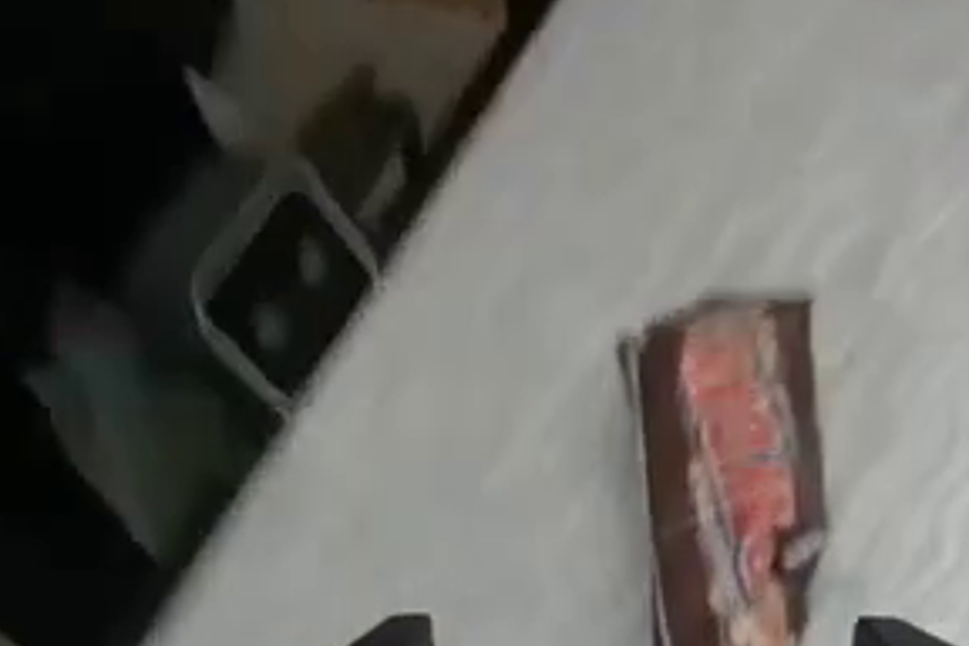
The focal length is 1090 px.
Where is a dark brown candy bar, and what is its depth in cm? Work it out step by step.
Pixel: (718, 361)
Endpoints: (650, 523), (824, 510)
Apparent size = sqrt((824 - 650)^2 + (523 - 510)^2) = 174 px
True size ≈ 3.0 cm
Distance from the camera = focal length * true size / apparent size = 1090 * 3.0 / 174 = 18.8 cm
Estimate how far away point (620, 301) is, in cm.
24.6
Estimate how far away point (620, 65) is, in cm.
28.3
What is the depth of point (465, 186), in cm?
27.6
